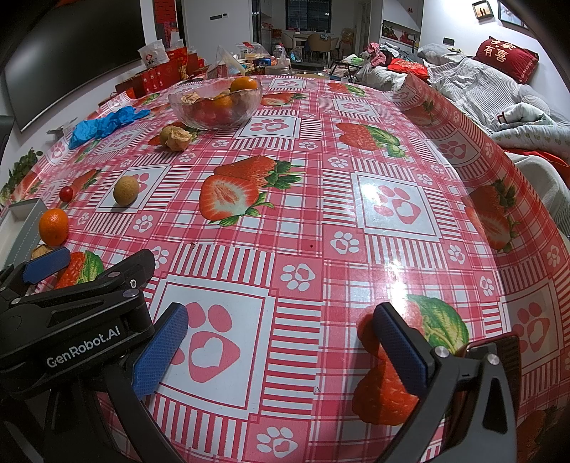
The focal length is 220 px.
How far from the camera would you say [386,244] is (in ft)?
0.459

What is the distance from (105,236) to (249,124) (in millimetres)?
214

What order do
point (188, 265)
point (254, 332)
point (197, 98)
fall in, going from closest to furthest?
point (254, 332)
point (188, 265)
point (197, 98)

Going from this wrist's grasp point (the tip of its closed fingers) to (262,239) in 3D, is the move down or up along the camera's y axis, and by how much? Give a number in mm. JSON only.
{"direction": "up", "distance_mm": 39}

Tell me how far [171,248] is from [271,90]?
37.0 centimetres

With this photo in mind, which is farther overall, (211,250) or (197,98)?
(197,98)

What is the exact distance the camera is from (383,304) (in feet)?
0.330

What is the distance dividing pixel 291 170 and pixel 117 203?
0.174 meters

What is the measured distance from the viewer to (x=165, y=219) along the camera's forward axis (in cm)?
15.6

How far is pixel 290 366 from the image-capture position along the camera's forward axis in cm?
9.7

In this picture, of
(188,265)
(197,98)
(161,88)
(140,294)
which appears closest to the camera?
(140,294)

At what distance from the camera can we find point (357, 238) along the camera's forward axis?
14.3 cm

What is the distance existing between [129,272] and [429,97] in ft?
1.601

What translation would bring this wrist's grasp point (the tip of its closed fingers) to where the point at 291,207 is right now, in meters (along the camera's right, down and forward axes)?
(0.008, -0.063, 0.031)

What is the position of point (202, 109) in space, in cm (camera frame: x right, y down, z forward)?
(-9.1, -16.0, 21.5)

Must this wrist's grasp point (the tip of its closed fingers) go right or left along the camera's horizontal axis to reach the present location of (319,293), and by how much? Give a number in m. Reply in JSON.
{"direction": "right", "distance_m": 0.021}

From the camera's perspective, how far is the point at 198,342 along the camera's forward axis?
0.337 ft

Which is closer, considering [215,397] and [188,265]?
[215,397]

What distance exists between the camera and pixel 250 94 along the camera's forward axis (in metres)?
0.215

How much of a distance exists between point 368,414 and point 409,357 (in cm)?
4.5

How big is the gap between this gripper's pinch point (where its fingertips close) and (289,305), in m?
0.014

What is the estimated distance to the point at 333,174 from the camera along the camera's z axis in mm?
183

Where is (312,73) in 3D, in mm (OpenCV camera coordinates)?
(104, -529, 524)

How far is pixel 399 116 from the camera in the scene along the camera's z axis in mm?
291

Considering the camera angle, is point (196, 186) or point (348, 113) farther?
point (348, 113)

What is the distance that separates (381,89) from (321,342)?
6.980 feet

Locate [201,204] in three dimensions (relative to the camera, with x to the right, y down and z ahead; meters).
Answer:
(-0.062, -0.031, 0.164)
